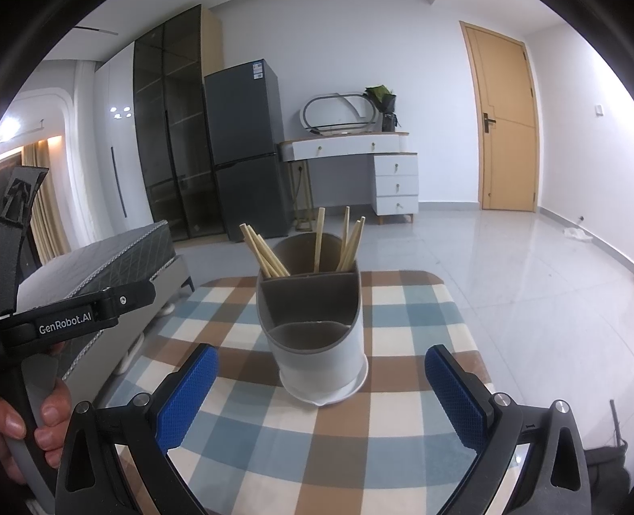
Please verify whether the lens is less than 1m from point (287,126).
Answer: no
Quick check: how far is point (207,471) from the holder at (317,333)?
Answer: around 0.214m
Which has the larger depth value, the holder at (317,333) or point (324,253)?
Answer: point (324,253)
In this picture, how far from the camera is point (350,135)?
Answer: around 1.587m
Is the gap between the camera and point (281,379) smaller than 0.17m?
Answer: no
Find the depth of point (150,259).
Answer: around 0.926m
